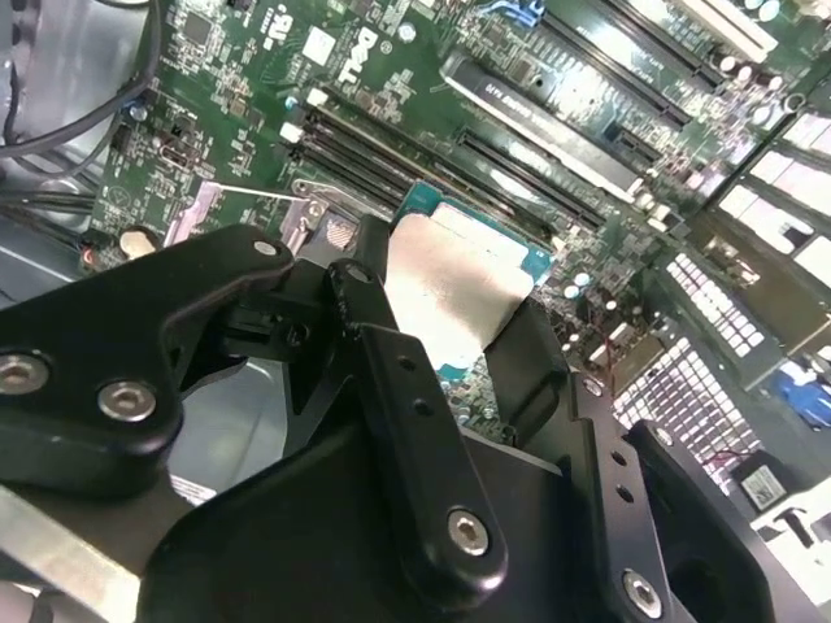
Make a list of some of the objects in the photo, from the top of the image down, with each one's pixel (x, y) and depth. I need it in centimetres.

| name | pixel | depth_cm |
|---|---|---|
| green motherboard | [591, 130] | 25.6 |
| black cable | [79, 209] | 29.8 |
| black cable | [29, 218] | 30.8 |

